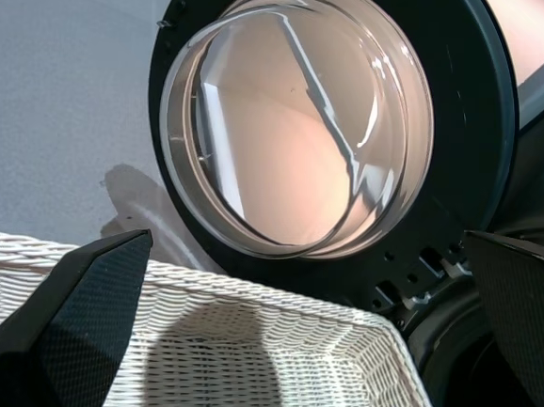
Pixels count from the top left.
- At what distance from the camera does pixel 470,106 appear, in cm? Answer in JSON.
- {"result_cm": 28.9}
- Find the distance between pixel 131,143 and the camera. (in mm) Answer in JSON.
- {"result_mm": 845}
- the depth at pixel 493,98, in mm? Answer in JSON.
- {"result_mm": 280}
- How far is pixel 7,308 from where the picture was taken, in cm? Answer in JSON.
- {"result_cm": 20.8}
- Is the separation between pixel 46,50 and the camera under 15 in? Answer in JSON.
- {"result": false}
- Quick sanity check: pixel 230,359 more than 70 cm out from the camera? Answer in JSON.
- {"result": false}
